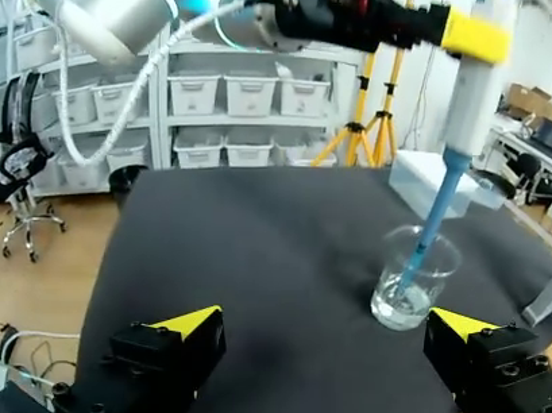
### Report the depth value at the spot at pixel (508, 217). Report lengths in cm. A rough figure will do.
about 42 centimeters

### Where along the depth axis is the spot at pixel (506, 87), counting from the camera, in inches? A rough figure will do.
about 85 inches

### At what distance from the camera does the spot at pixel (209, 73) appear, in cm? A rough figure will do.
about 155 centimeters

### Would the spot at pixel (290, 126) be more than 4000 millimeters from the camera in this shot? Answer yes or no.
no

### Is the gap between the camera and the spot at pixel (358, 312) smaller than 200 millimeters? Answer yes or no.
no

